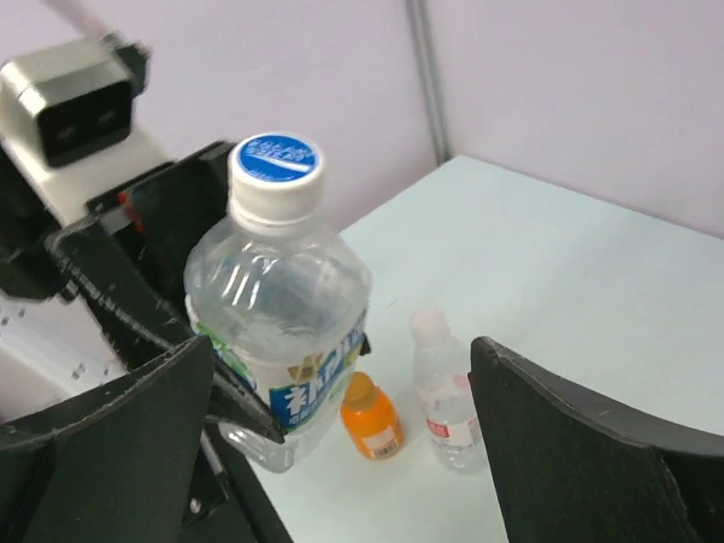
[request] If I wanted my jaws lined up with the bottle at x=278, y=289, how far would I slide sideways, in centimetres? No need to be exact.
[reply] left 2
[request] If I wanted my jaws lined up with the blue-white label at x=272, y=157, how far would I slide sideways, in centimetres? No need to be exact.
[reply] left 2
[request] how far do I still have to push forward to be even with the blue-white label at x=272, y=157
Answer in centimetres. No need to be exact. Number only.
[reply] 4
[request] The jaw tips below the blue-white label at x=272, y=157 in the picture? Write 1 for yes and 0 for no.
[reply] 1
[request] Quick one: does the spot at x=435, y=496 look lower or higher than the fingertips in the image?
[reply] lower
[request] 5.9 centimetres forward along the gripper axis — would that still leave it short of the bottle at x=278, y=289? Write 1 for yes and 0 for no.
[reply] 0
